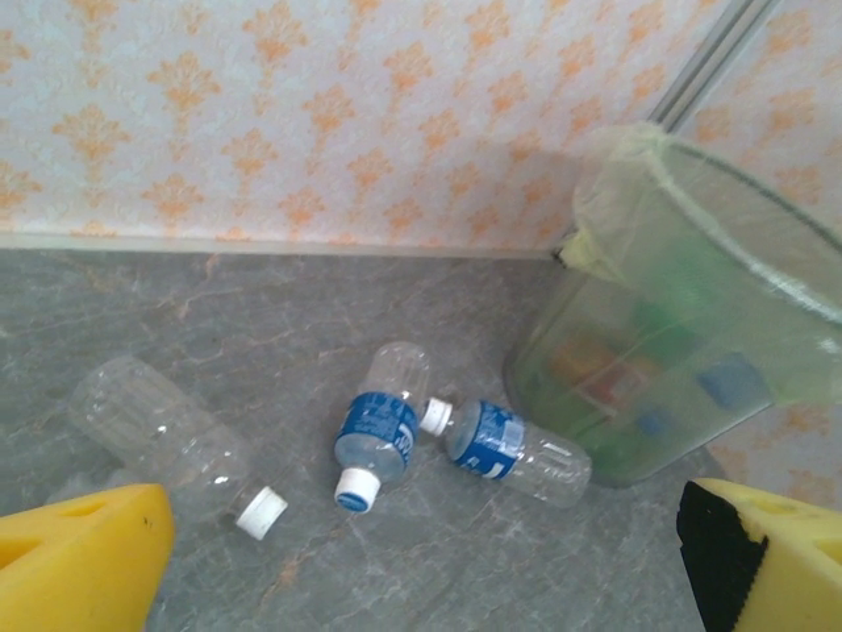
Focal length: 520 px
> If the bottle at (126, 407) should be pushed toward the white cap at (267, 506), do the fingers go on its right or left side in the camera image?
left
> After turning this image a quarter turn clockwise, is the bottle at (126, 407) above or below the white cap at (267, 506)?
above
